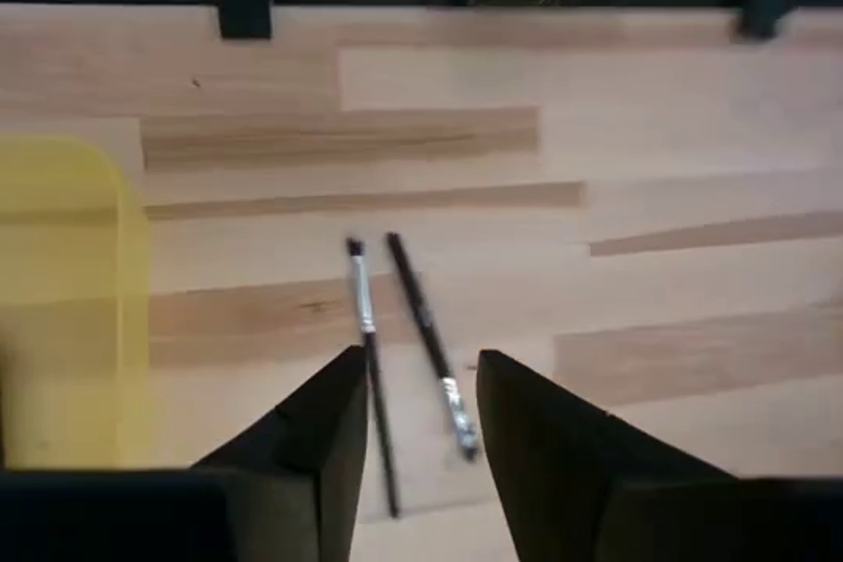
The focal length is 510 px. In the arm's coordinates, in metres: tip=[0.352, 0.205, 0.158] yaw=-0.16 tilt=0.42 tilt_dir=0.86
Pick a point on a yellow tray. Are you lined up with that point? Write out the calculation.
Yellow tray: pixel (8, 223)
Spot straight below the gripper: (324, 316)
Offset right in the image ≈ -0.150 m
Offset up in the image ≈ 0.046 m
Image right, in the arm's axes = (cos(yaw), sin(yaw)) = (cos(-0.16), sin(-0.16)) = (0.987, -0.159)
Image up, in the arm's axes = (-sin(yaw), cos(yaw)) = (0.159, 0.987)
Move = offset right · image right + offset up · image up = -0.150 · (0.987, -0.159) + 0.046 · (0.159, 0.987) = (-0.141, 0.069) m
Goal = tip + move = (0.352, 0.205) + (-0.141, 0.069) = (0.211, 0.274) m
Length of the move = √((-0.141)² + 0.069²) = 0.157 m
Lined up (within 0.02 m)? 0.157 ≥ 0.02, so no
